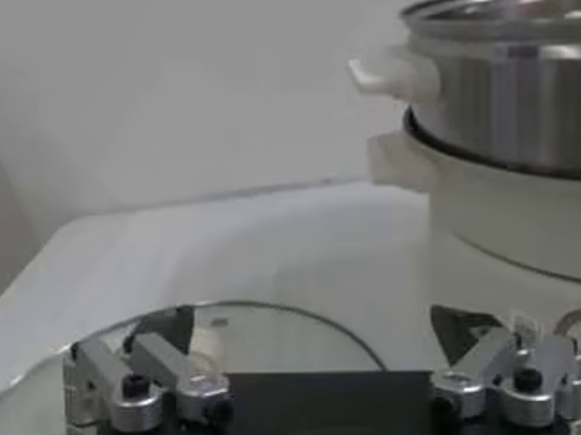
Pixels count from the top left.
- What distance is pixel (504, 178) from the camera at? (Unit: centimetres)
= 30.1
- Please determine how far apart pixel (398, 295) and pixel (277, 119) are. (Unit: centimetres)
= 29.9
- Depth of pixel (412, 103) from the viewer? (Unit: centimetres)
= 37.6
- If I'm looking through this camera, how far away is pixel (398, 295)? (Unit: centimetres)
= 48.0
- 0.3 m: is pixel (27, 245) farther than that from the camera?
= yep
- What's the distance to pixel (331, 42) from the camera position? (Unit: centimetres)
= 66.1
